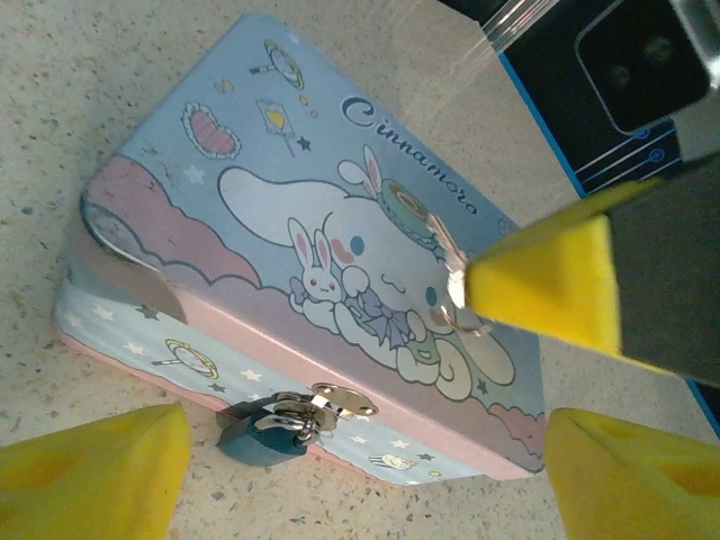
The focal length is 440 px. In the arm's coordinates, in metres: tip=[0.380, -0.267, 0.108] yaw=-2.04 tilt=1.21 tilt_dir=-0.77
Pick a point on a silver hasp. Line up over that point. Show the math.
Silver hasp: at (338, 399)
Spot straight below the gripper: (200, 487)
Gap right in the image ≈ 0.015 m
Gap up in the image ≈ 0.019 m
Image right, in the arm's axes = (cos(yaw), sin(yaw)) = (cos(-2.04), sin(-2.04)) = (-0.452, -0.892)
Image up, in the arm's axes = (-sin(yaw), cos(yaw)) = (0.892, -0.452)
Move = gap right · image right + gap up · image up = 0.015 · (-0.452, -0.892) + 0.019 · (0.892, -0.452) = (0.010, -0.022) m
New position = tip + move = (0.380, -0.267) + (0.010, -0.022) = (0.390, -0.289) m
Length of the move = √(0.010² + (-0.022)²) = 0.024 m
Lined up before moving (within 0.02 m)? 0.024 ≥ 0.02, so no
